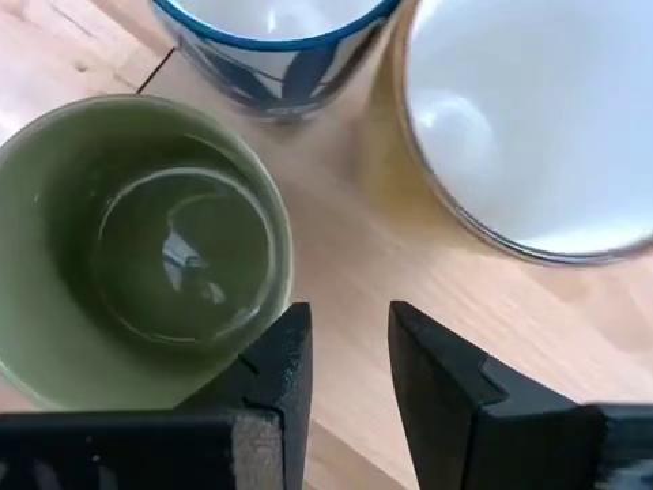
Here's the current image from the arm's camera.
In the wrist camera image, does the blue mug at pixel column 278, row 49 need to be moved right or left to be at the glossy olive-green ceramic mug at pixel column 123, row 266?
left

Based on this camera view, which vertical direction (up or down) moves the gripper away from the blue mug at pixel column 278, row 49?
down

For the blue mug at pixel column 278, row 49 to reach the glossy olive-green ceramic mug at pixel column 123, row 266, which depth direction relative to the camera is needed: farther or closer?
farther

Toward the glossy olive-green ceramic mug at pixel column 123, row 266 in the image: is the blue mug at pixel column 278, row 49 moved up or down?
down

